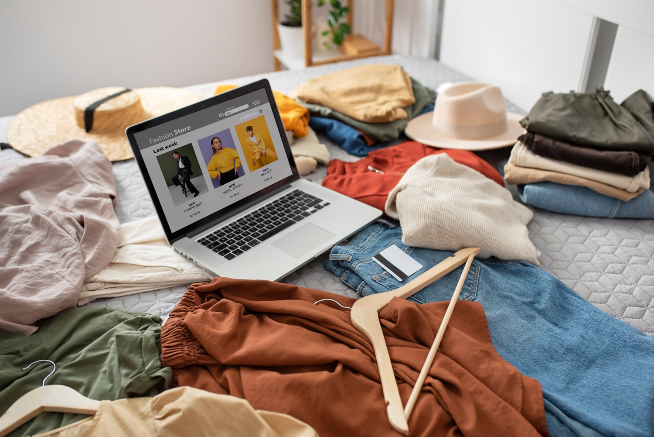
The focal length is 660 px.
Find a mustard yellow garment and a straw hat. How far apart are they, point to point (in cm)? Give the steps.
Mustard yellow garment: pixel (362, 92), depth ≈ 179.2 cm
Straw hat: pixel (93, 118), depth ≈ 174.5 cm
Difference in the image plane ≈ 71.8 cm
Depth difference = 179.2 − 174.5 = 4.7 cm
Straight-line distance = √(difference in the image plane² + depth difference²) = √(71.8² + 4.7²) = 72.0 cm
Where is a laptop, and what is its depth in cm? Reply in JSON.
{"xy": [239, 187], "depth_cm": 134.8}
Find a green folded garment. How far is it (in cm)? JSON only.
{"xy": [380, 127], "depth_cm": 169.5}
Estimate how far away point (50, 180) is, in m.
1.434
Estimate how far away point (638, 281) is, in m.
1.232
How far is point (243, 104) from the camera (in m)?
1.346
